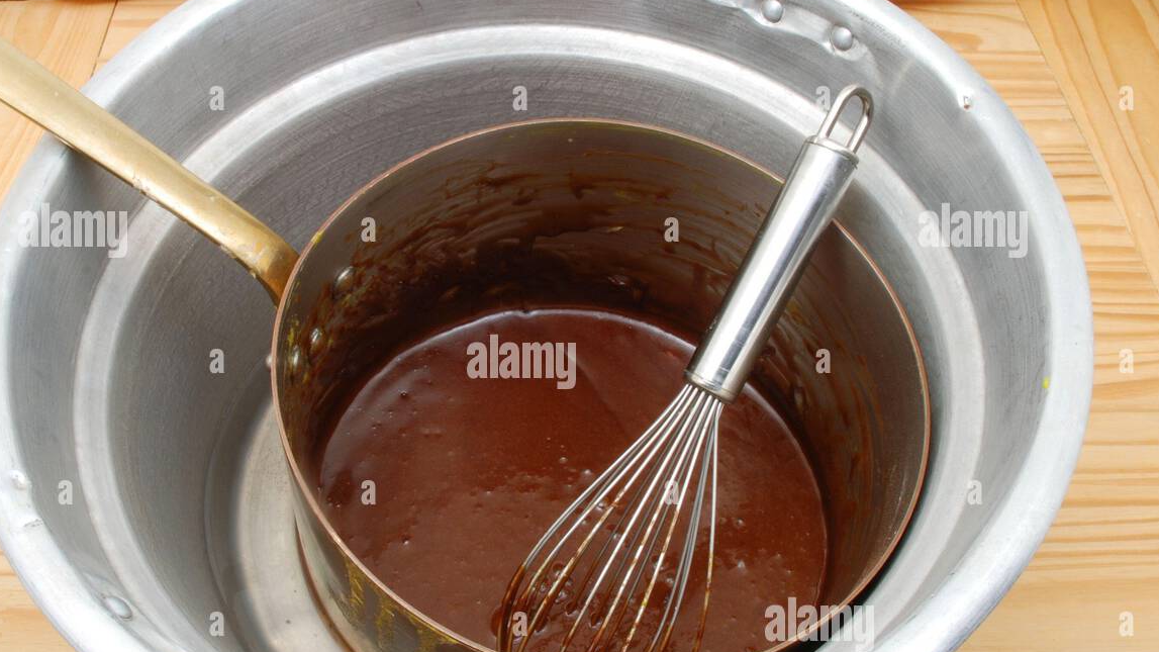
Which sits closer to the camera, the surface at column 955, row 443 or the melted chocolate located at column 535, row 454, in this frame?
The nearer one is the surface at column 955, row 443.

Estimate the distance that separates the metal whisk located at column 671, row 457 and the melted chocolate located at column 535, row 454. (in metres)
Just about 0.053 m.

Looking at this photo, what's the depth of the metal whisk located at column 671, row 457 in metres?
Around 0.518 m.

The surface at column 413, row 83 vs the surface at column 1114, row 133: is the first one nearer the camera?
Yes

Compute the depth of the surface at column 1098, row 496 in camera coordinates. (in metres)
Around 0.546 m.

